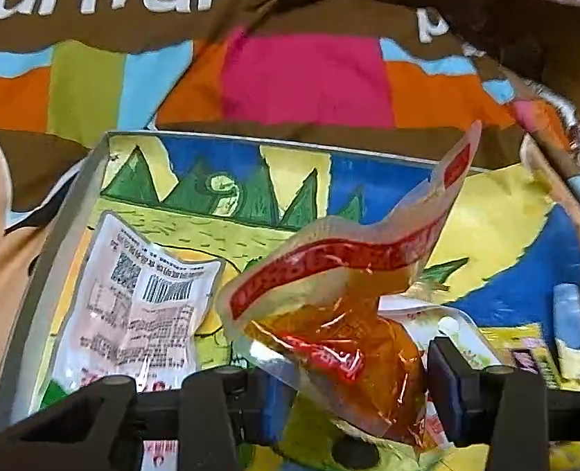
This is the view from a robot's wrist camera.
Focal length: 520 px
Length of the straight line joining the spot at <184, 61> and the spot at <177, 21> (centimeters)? about 5.1 centimeters
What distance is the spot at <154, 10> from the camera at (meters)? about 0.418 meters
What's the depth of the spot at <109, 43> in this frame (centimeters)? about 39.8 centimeters
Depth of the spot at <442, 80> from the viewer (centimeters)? about 44.3 centimeters
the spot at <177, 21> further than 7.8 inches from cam yes
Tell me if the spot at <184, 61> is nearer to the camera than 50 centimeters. yes
